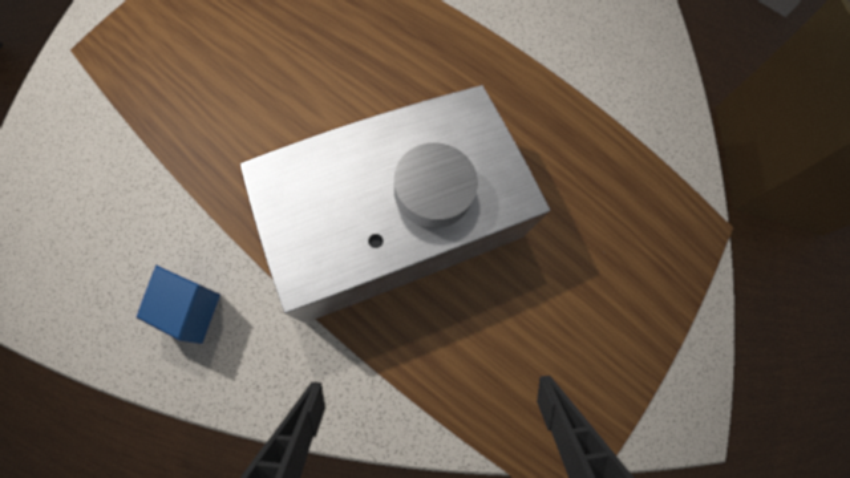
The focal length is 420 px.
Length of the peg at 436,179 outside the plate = 1.4cm
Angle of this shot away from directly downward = 17°
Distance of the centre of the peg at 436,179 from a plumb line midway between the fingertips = 10.2cm
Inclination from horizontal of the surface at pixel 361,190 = 0°
